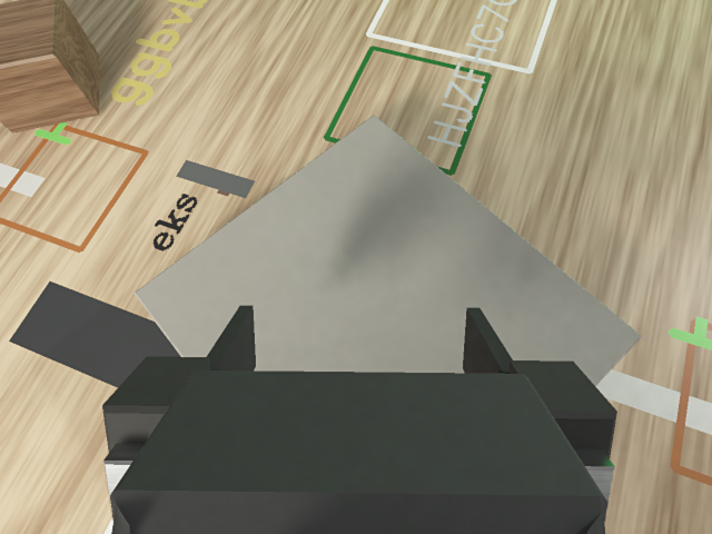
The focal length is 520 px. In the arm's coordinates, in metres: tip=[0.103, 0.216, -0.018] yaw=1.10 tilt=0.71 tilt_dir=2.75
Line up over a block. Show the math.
Block: pixel (45, 66)
Where the gripper would land if lowered vertically: (365, 366)
Error right in the picture ≈ -0.166 m
Error up in the picture ≈ 0.156 m
Picture right, in the arm's axes = (cos(yaw), sin(yaw)) = (cos(1.10), sin(1.10)) = (0.454, 0.891)
Picture up, in the arm's axes = (-sin(yaw), cos(yaw)) = (-0.891, 0.454)
Move = error right * picture right + error up * picture up = -0.166 * (0.454, 0.891) + 0.156 * (-0.891, 0.454) = (-0.214, -0.077) m
Target = tip + move = (0.103, 0.216) + (-0.214, -0.077) = (-0.111, 0.139) m
Length of the move = sqrt((-0.214)^2 + (-0.077)^2) = 0.227 m
Lined up before moving (within 0.02 m)? 0.227 >= 0.02, so no
